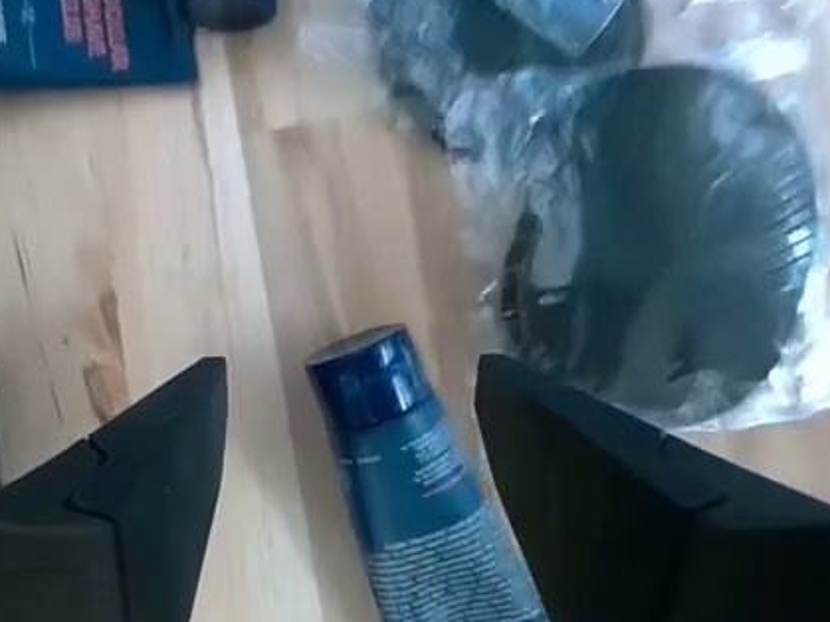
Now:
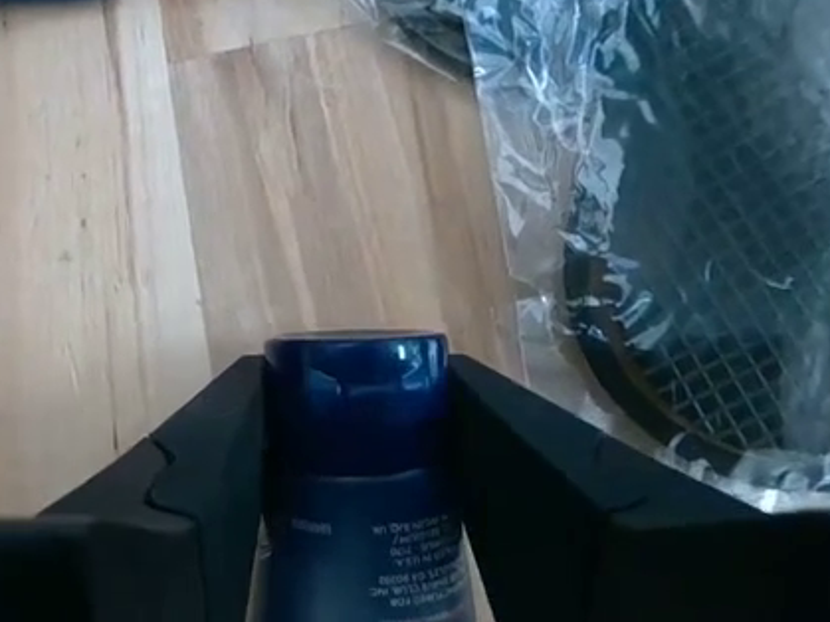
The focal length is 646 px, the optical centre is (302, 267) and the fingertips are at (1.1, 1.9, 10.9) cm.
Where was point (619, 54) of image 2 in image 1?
[545, 151]
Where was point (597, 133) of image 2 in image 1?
[527, 205]
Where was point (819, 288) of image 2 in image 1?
[654, 308]
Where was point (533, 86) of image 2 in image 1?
[488, 168]
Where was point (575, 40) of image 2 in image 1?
[517, 139]
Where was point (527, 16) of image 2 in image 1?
[487, 120]
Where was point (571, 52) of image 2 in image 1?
[514, 147]
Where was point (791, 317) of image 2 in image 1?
[634, 325]
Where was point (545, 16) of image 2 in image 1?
[499, 121]
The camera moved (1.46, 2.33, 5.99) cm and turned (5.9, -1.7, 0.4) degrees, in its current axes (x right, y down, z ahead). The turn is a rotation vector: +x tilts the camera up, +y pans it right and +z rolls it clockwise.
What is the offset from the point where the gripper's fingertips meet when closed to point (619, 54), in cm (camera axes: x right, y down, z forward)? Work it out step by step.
Match in image 1: (545, 151)
Lens distortion: small
Without the rotation = (545, 151) rotated by (-5.9, 1.7, -0.4) degrees = (563, 216)
Shift in y = 216 − 54 = 162 px
Pixels from centre = 216 − 267 = -51 px
Depth = (focal length × move down − pixels from centre × move ahead) ÷ shift = (646 × 2.33 − (-51) × 5.99) ÷ 162 = (1505.18 − (-305.49)) ÷ 162 = 1810.67 ÷ 162 = 11.2 cm
Right of the camera = (x − centre x) × depth ÷ focal length = (619 − 302) × 11.2 ÷ 646 = 5.5 cm
Down from the camera = (y − centre y) × depth ÷ focal length = (54 − 267) × 11.2 ÷ 646 = -3.7 cm
From the fingertips = (right, down, depth) − fingertips = (5.5, -3.7, 11.2) − (1.1, 1.9, 10.9) = (4.4, -5.6, 0.3) cm
Between the fingers? no
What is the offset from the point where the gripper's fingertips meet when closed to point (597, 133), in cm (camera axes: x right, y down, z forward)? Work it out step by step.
Match in image 1: (527, 205)
Lens distortion: small
Without the rotation = (527, 205) rotated by (-5.9, 1.7, -0.4) degrees = (547, 270)
Shift in y = 270 − 133 = 137 px
Pixels from centre = 270 − 267 = 3 px
Depth = (focal length × move down − pixels from centre × move ahead) ÷ shift = (646 × 2.33 − 3 × 5.99) ÷ 137 = (1505.18 − 17.97) ÷ 137 = 1487.21 ÷ 137 = 10.9 cm
Right of the camera = (x − centre x) × depth ÷ focal length = (597 − 302) × 10.9 ÷ 646 = 5.0 cm
Down from the camera = (y − centre y) × depth ÷ focal length = (133 − 267) × 10.9 ÷ 646 = -2.3 cm
From the fingertips = (right, down, depth) − fingertips = (5.0, -2.3, 10.9) − (1.1, 1.9, 10.9) = (3.9, -4.2, 0.0) cm
Between the fingers? no
